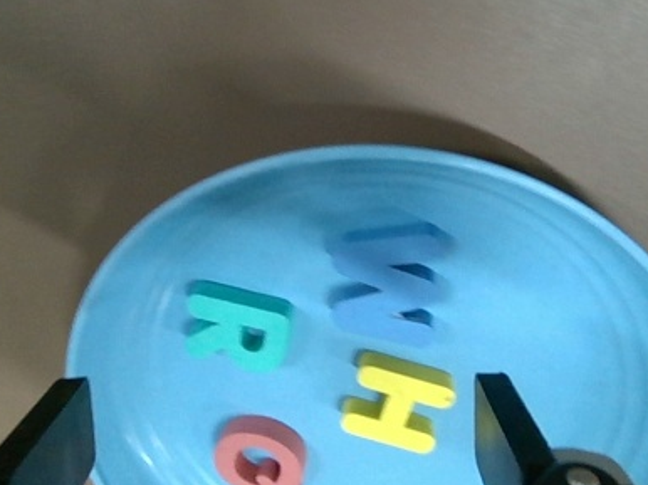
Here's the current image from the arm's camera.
Q1. Is the round sky-blue shallow plate at (593, 312) at a distance of less than 5 centimeters from the tips of the gripper fingers?
A1. no

